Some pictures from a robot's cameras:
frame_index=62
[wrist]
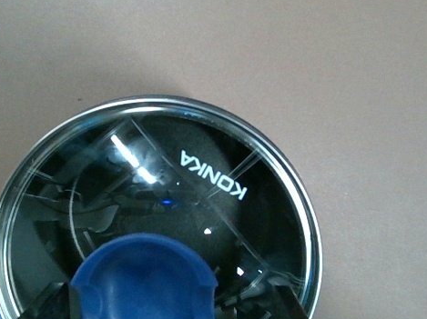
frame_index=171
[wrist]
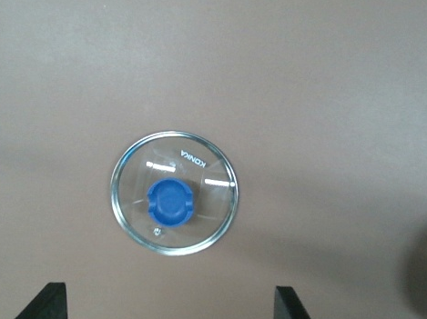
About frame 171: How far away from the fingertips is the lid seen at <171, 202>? 10.6 inches
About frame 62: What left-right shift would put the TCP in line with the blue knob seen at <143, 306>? 0.4 inches left
